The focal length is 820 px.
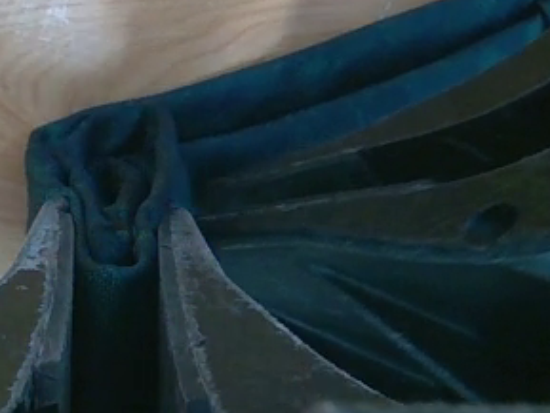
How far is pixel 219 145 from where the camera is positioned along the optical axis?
199mm

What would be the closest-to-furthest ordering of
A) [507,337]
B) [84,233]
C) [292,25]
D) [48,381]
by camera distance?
1. [48,381]
2. [84,233]
3. [507,337]
4. [292,25]

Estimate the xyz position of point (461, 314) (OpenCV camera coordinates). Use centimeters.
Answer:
(3.2, 1.9, 15.5)

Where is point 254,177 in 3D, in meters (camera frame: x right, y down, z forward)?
(-0.005, -0.006, 0.182)

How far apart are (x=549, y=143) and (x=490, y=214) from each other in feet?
0.084

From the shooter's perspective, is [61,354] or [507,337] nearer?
[61,354]

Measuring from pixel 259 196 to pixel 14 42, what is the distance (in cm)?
6.4

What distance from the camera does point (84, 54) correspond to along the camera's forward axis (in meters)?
0.182

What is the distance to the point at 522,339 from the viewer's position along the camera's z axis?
5.97 inches

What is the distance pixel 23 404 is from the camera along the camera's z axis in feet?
0.212

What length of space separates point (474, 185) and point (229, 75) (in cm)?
8.1

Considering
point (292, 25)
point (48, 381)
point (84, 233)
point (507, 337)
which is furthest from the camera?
point (292, 25)

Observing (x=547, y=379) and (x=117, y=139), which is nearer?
(x=547, y=379)

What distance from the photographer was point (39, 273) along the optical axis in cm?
10.3

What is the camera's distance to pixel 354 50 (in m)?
0.218

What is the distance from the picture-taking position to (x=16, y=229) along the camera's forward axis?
7.49 inches

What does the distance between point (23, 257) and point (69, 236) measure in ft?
0.034

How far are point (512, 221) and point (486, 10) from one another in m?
0.121

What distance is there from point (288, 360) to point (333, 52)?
143 millimetres

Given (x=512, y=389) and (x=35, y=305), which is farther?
(x=512, y=389)

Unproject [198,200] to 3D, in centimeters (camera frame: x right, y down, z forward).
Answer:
(-1.8, -0.1, 18.5)

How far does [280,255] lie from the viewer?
0.539 ft

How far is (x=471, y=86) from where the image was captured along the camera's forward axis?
0.165 metres
